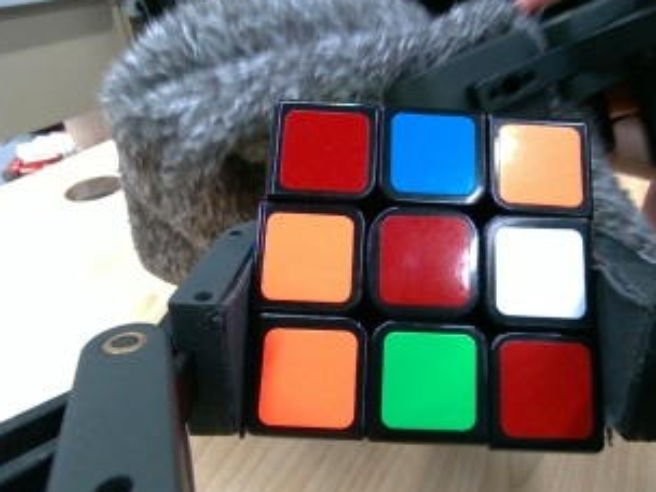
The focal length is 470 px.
Is point <277, 452> less than 10 cm away from where the picture was taken? Answer yes or no. Answer: no
Determine whether point <275, 260> is positioned farther from the camera than point <44, 50>. Answer yes or no. Answer: no
how far is it point <44, 50> to point <283, 430>
Answer in centimetres. Answer: approximately 173.8 cm
